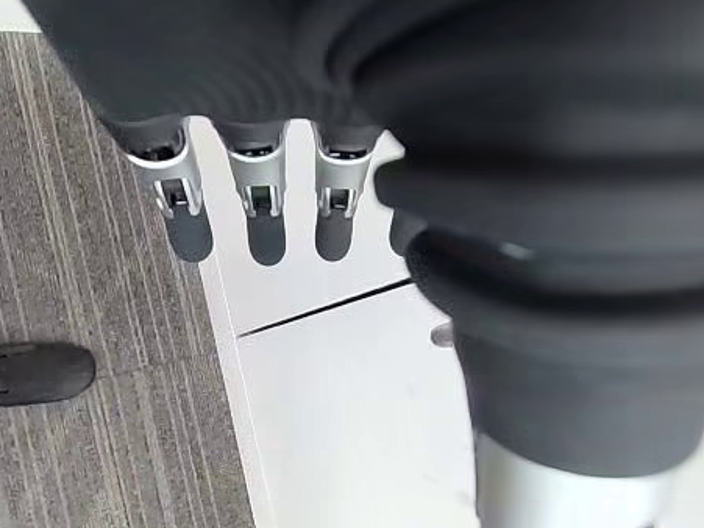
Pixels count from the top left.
Question: Depth-wise, which is further back, point (30, 488) or point (483, 475)?
Answer: point (30, 488)

Question: Tell me if point (273, 82) is nearer to the camera than 2 inches.
Answer: no

Question: Can you estimate how far point (202, 278) is from point (5, 132)? Measure in inches.
Answer: around 11 inches

